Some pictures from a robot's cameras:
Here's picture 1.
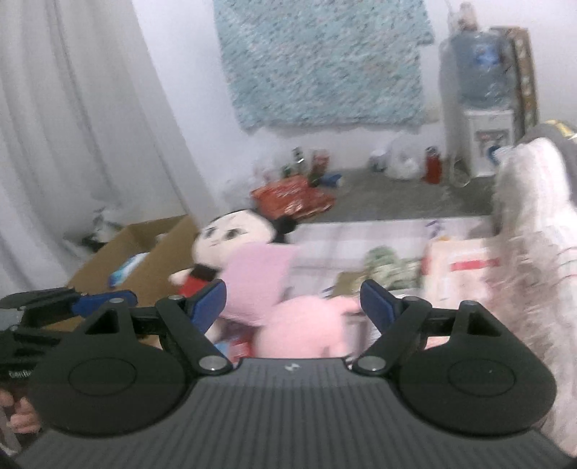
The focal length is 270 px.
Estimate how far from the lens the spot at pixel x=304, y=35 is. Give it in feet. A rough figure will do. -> The spot at pixel x=304, y=35 sits 4 feet from the camera.
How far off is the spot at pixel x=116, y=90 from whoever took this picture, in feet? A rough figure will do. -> The estimated depth of the spot at pixel x=116, y=90 from the camera is 5 feet.
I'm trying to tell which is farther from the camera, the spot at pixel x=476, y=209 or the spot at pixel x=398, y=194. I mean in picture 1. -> Between the spot at pixel x=476, y=209 and the spot at pixel x=398, y=194, the greater distance from the camera belongs to the spot at pixel x=398, y=194.
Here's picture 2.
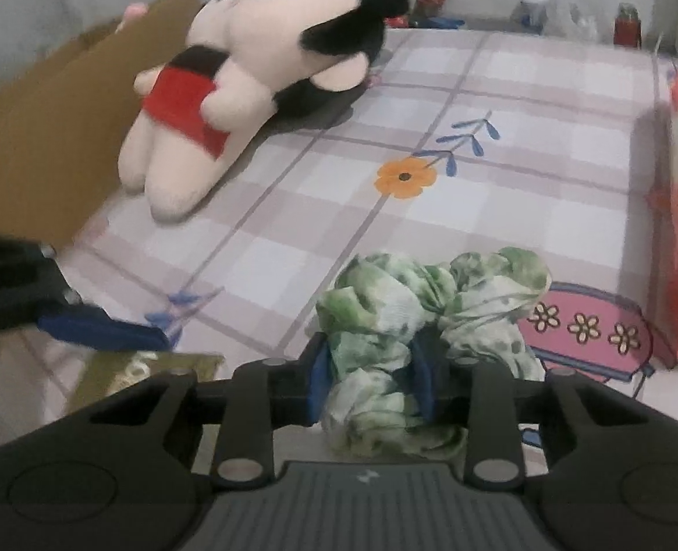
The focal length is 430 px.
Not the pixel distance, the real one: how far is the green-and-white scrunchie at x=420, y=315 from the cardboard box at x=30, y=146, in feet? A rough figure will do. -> Measured point to point, the green-and-white scrunchie at x=420, y=315 and the cardboard box at x=30, y=146 are 1 foot apart.
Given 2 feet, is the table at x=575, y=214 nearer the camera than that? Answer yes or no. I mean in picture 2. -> Yes.
